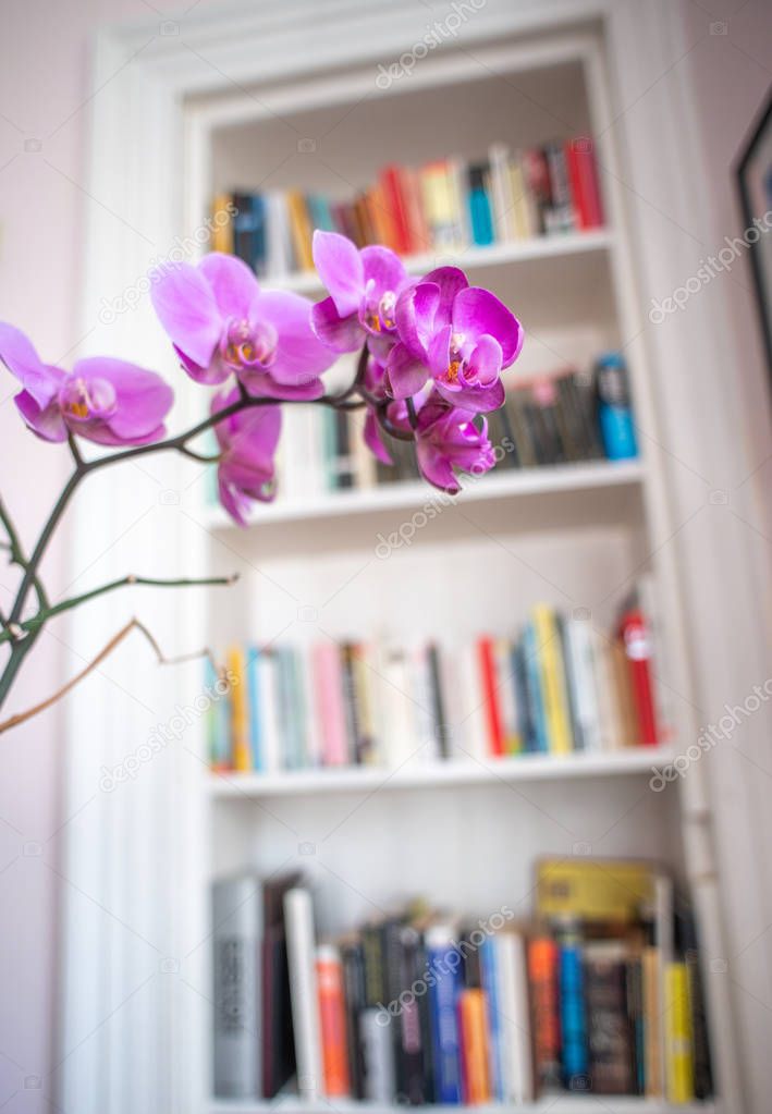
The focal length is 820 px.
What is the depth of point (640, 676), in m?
1.236
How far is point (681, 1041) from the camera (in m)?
1.095
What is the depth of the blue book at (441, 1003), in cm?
114.7
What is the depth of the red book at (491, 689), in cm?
128.1
